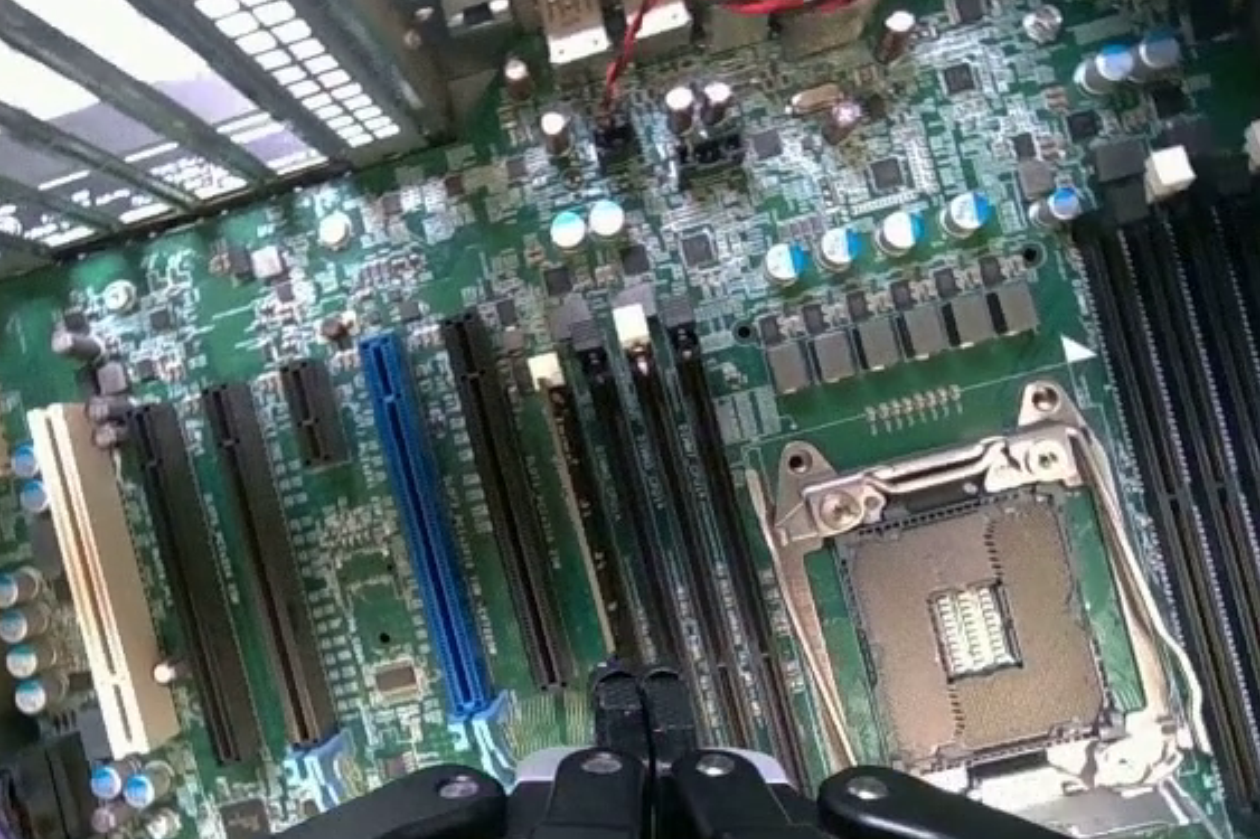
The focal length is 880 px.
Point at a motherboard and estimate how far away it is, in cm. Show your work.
Position in the image: (717, 381)
Edge pixels: (12, 444), (1139, 405)
Apparent span = sqrt((1139 - 12)^2 + (444 - 405)^2) = 1128 px
Real span ≈ 27.0 cm
Depth = focal length * real span / apparent span = 880 * 27.0 / 1128 = 21.1 cm
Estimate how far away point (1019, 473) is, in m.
0.197
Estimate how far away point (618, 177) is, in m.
0.208
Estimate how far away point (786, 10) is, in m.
0.184
